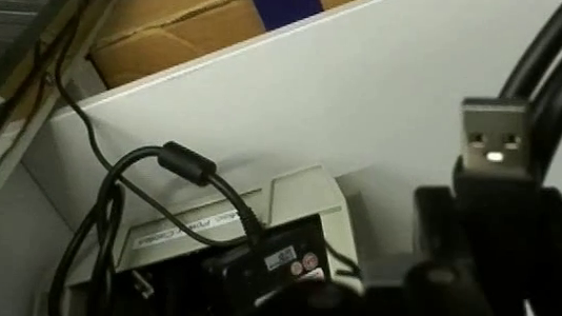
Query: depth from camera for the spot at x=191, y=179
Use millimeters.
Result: Looks like 507 millimeters.
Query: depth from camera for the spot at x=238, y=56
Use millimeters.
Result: Looks like 551 millimeters.
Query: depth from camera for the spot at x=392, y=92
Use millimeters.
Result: Looks like 556 millimeters.
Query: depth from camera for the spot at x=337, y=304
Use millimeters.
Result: Looks like 116 millimeters.
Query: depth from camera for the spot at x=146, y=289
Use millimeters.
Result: Looks like 537 millimeters.
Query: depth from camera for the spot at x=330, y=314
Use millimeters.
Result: Looks like 114 millimeters.
